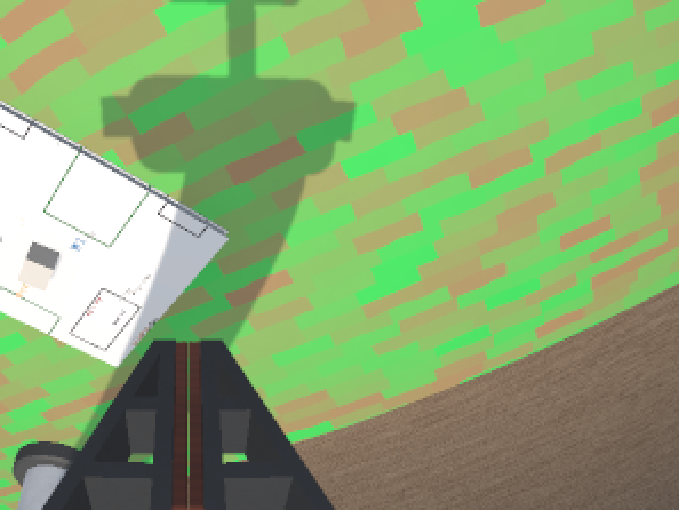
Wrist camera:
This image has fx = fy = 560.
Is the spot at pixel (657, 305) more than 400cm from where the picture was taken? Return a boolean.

false

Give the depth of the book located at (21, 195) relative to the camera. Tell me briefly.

Estimated at 31.8cm.

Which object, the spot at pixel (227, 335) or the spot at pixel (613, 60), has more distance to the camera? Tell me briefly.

Looks like the spot at pixel (227, 335).

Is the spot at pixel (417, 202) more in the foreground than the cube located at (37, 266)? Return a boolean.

false

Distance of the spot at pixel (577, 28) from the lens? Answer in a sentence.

It's about 33.9cm away.

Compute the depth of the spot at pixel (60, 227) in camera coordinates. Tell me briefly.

Close to 33.8cm.

